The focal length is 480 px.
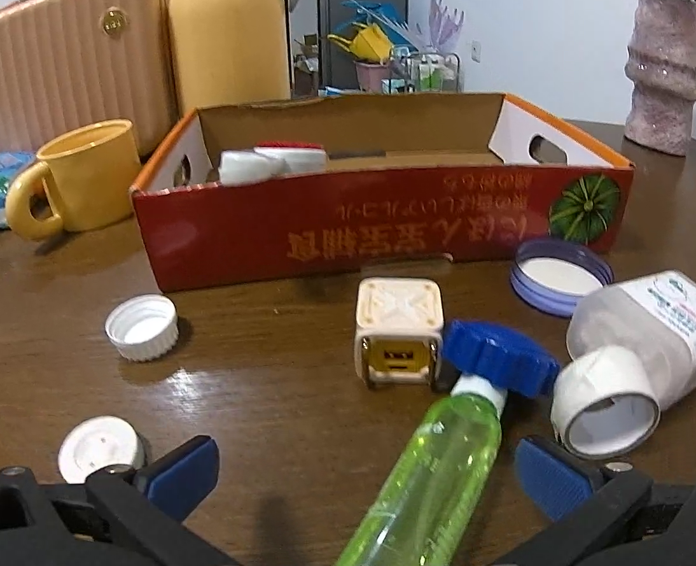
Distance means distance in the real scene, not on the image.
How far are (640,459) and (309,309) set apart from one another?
0.631ft

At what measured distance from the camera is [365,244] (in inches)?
11.38

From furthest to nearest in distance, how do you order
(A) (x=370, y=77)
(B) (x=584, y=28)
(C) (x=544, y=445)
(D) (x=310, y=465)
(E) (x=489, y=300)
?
1. (A) (x=370, y=77)
2. (B) (x=584, y=28)
3. (E) (x=489, y=300)
4. (D) (x=310, y=465)
5. (C) (x=544, y=445)

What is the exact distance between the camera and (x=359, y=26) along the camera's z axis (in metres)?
2.502

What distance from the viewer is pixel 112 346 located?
25.2 centimetres

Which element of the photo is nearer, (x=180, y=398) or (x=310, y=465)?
(x=310, y=465)

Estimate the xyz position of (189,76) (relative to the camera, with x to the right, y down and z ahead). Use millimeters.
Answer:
(-180, -237, 486)

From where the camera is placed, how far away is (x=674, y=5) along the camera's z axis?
0.449 m

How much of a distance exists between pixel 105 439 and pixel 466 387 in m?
0.158

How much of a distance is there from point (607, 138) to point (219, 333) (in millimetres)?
628

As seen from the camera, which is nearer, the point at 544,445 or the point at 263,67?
the point at 544,445

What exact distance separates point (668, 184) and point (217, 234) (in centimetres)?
50.0

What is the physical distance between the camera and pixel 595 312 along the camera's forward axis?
8.10 inches

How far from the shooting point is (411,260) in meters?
0.302

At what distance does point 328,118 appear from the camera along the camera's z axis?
0.462m

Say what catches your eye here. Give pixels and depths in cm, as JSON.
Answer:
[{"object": "tabletop", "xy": [20, 344], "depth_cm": 25.4}, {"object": "green bottle", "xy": [428, 491], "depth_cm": 14.3}, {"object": "box", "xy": [371, 230], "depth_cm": 28.4}]

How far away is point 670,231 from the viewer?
1.176 feet

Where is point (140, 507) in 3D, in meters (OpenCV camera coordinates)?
(-0.039, 0.041, 0.075)
